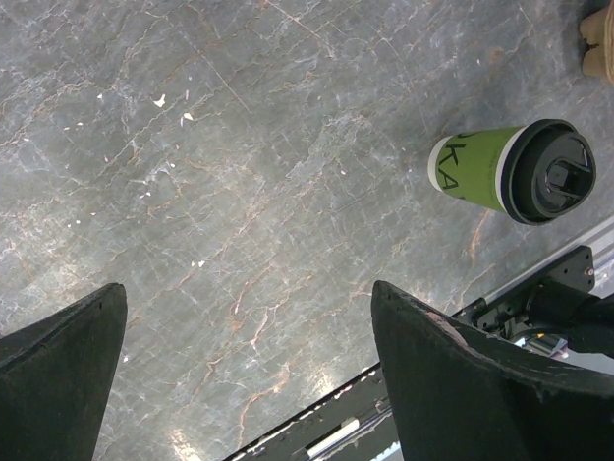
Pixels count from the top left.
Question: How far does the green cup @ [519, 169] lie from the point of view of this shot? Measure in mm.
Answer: around 343 mm

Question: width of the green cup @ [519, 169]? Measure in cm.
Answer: around 8.2 cm

